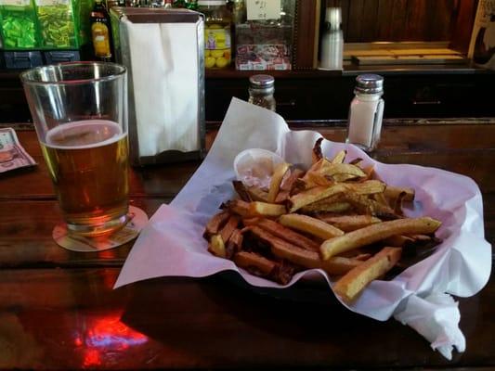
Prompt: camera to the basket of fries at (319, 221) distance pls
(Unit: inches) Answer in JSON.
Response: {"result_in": 24.5}

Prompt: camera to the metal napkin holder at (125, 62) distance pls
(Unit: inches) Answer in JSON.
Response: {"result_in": 30.4}

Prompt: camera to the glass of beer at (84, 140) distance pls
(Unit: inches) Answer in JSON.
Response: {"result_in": 26.1}

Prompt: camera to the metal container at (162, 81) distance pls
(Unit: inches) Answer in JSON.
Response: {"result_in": 31.1}

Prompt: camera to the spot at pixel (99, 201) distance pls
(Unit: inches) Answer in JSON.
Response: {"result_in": 26.5}

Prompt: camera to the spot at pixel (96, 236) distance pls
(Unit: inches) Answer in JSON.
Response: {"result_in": 26.6}

